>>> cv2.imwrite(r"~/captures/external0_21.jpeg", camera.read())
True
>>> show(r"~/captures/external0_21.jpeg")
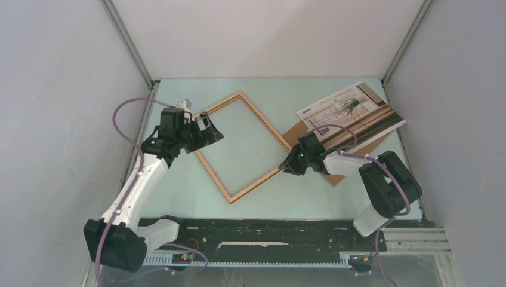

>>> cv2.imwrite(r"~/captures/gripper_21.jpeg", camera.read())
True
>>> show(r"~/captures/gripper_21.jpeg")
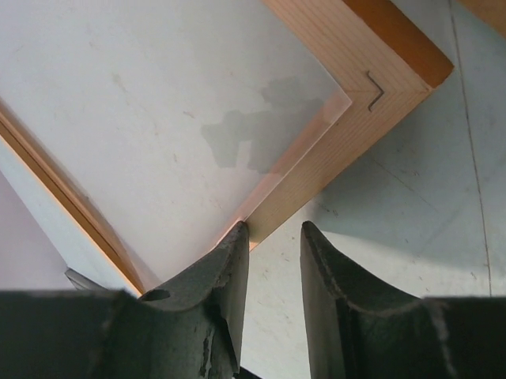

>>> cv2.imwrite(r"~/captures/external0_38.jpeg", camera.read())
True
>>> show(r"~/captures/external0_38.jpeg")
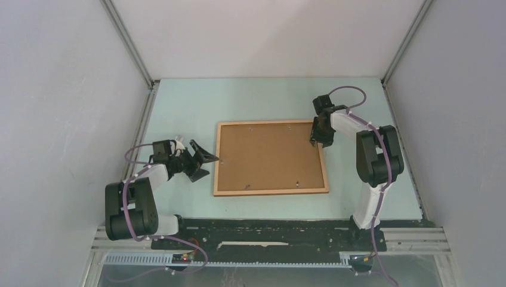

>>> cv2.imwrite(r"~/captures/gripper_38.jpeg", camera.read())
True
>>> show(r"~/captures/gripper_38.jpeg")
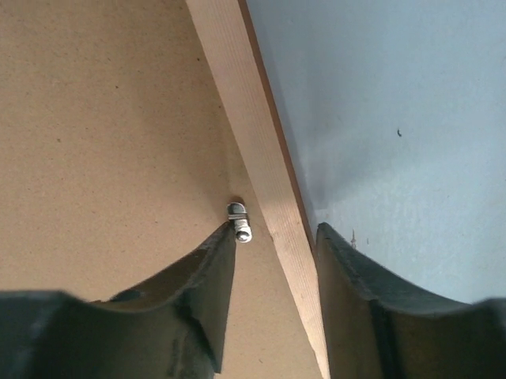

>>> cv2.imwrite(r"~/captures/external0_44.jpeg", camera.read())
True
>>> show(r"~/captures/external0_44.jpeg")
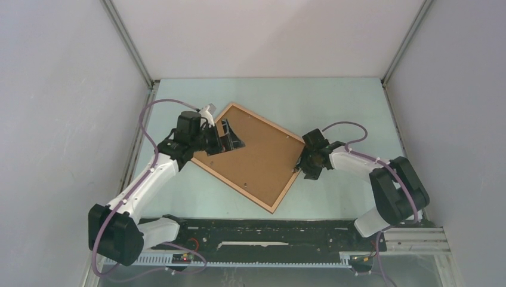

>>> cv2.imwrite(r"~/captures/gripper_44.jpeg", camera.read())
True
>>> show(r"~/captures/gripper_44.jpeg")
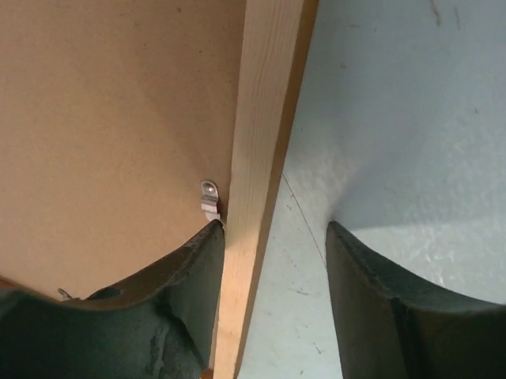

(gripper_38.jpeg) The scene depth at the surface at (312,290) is 16.6 cm.
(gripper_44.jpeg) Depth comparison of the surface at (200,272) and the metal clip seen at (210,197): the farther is the metal clip seen at (210,197).
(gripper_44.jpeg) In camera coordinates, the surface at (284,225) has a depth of 15.8 cm.
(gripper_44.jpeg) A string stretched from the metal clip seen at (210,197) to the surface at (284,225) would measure 3.7 cm.
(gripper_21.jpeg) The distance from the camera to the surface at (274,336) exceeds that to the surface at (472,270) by 13.0 cm.
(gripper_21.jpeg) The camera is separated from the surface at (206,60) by 14.1 cm.
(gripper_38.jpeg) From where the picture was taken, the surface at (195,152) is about 14.2 cm away.
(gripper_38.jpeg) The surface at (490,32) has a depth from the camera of 11.1 cm.
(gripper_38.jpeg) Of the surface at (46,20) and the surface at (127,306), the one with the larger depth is the surface at (46,20).
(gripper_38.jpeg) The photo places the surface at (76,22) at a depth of 12.0 cm.
